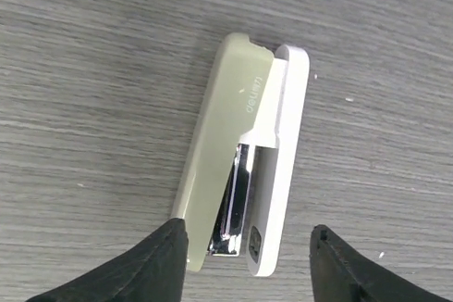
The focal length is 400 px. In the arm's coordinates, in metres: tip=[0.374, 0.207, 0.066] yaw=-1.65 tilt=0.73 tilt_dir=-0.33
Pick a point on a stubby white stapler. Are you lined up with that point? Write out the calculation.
Stubby white stapler: at (245, 137)
Spot straight below the gripper: (228, 207)
Gap right in the image: about 0.006 m
Gap up in the image: about 0.034 m
Image right, in the arm's axes = (cos(yaw), sin(yaw)) = (cos(-1.65), sin(-1.65)) = (-0.079, -0.997)
Image up, in the arm's axes = (-sin(yaw), cos(yaw)) = (0.997, -0.079)
Move = gap right * image right + gap up * image up = 0.006 * (-0.079, -0.997) + 0.034 * (0.997, -0.079) = (0.033, -0.009) m
New position = tip + move = (0.374, 0.207) + (0.033, -0.009) = (0.407, 0.198) m
Length of the move = sqrt(0.033^2 + (-0.009)^2) = 0.034 m
Lined up (within 0.02 m)? 0.034 >= 0.02, so no
